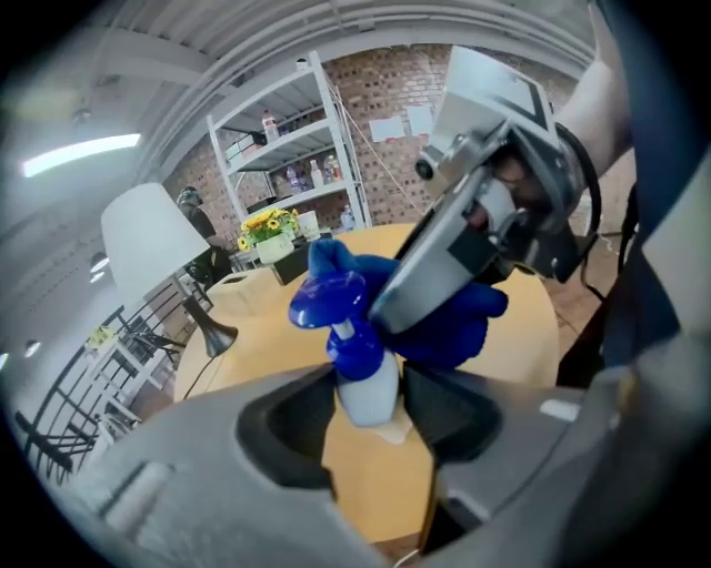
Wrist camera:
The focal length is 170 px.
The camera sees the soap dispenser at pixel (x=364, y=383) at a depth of 7 centimetres.
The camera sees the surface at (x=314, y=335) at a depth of 29 centimetres.
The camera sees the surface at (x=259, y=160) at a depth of 101 centimetres.
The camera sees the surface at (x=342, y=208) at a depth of 159 centimetres.
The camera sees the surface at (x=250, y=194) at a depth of 159 centimetres.
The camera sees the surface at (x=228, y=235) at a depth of 187 centimetres.
